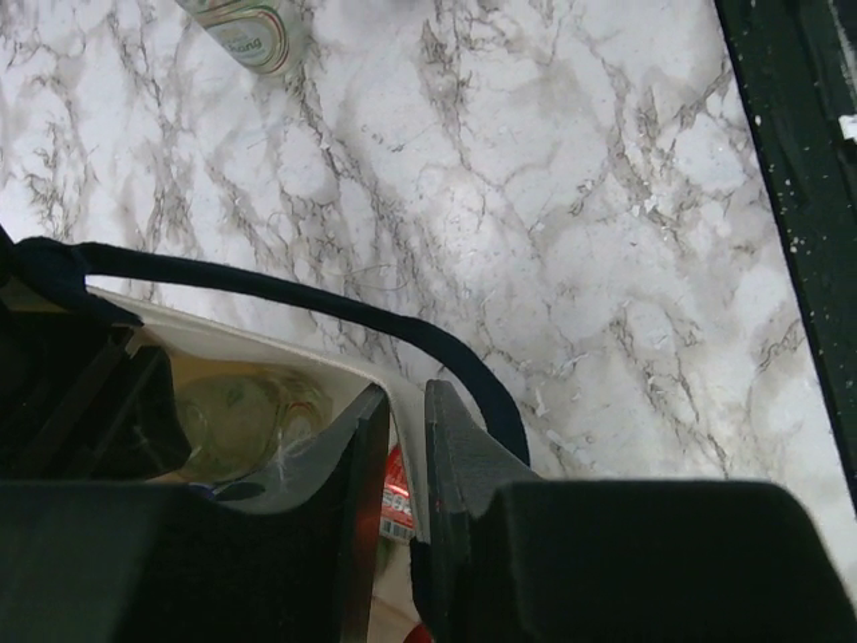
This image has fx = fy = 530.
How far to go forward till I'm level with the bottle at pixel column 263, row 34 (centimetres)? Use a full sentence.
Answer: Depth-wise, along the approach, the bottle at pixel column 263, row 34 lies in front of the fingers by 35.2 centimetres.
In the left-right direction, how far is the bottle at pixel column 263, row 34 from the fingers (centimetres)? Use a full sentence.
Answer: Measured sideways from the fingers, the position of the bottle at pixel column 263, row 34 is 12.2 centimetres to the left.
